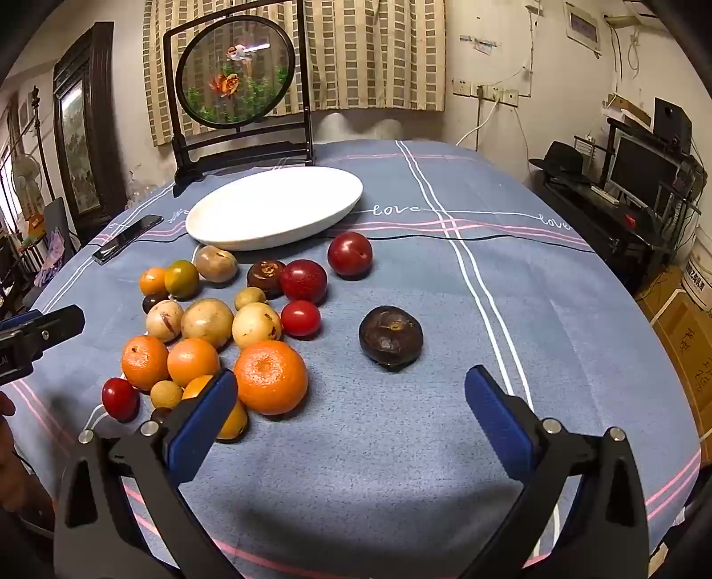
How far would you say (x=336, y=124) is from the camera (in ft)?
3.497

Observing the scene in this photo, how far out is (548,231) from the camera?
298mm

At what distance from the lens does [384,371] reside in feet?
0.580

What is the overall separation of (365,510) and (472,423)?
0.265 ft

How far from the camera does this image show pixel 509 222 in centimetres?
31.2

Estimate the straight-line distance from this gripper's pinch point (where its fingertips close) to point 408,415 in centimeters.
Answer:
5.5

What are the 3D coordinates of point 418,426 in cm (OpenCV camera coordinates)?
(3.9, 8.0, 14.5)

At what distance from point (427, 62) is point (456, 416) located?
119.0 centimetres

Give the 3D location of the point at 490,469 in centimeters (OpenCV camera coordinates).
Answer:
(7.8, 10.1, 11.6)

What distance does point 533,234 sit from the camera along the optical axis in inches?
11.39

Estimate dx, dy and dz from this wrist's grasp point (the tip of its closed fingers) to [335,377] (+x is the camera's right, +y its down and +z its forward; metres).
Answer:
(-0.012, 0.020, 0.046)

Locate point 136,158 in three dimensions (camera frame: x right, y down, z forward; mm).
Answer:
(-1292, -789, 1110)

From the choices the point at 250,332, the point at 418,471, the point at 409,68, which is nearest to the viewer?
the point at 418,471

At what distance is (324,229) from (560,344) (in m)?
0.266

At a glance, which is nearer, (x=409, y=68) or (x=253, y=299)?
(x=253, y=299)

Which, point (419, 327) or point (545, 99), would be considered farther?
point (545, 99)

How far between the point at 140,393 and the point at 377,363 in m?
0.189

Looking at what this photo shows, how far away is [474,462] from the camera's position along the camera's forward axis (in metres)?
0.121

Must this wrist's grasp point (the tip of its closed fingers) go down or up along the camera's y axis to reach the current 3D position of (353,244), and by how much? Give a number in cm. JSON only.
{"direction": "up", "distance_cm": 7.8}

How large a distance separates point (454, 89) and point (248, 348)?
130.5 cm

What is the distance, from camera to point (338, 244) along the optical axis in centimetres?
24.3

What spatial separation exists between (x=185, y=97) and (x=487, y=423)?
77.2 cm

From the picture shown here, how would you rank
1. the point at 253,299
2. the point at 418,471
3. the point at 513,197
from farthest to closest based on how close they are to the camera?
the point at 513,197 > the point at 253,299 > the point at 418,471

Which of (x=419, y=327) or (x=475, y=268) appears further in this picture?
(x=475, y=268)

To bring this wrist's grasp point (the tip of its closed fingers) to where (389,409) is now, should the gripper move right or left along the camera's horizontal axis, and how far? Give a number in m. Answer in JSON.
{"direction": "right", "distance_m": 0.022}

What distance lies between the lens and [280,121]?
3.272 feet

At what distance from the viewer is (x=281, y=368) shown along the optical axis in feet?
0.473
